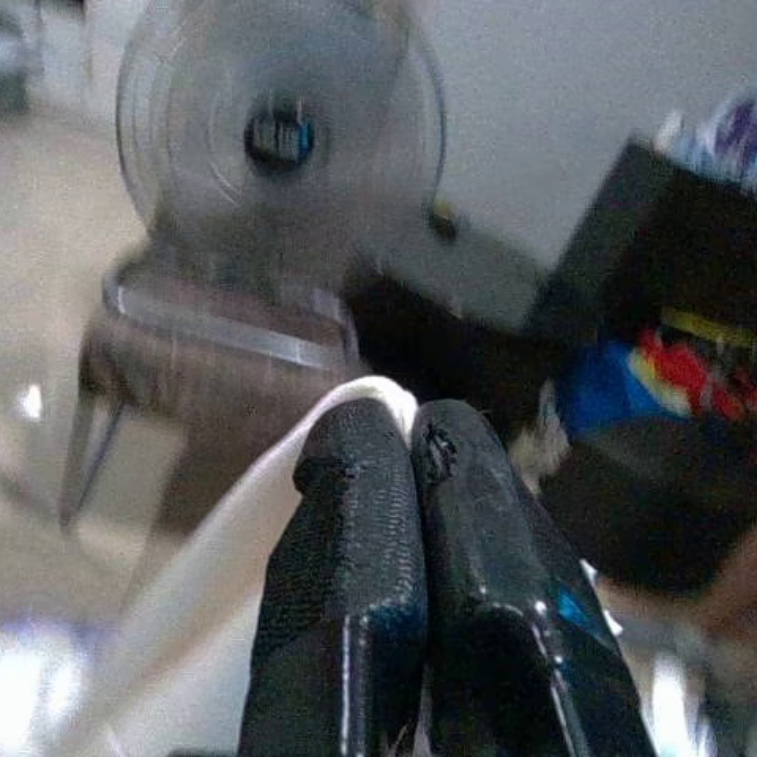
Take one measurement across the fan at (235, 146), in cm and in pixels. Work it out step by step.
True size ~ 48.3 cm
Endpoints: (119, 146), (443, 146)
Size in the image = 443 - 119 = 324 px
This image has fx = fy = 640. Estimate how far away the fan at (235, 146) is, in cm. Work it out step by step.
Distance from the camera = focal length * true size / size in the image = 640 * 48.3 / 324 = 95.4 cm
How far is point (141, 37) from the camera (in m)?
0.888
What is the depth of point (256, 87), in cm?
88.9
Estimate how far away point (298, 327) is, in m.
1.149
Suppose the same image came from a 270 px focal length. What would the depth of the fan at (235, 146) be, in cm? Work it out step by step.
Distance from the camera = focal length * true size / size in the image = 270 * 48.3 / 324 = 40.2 cm
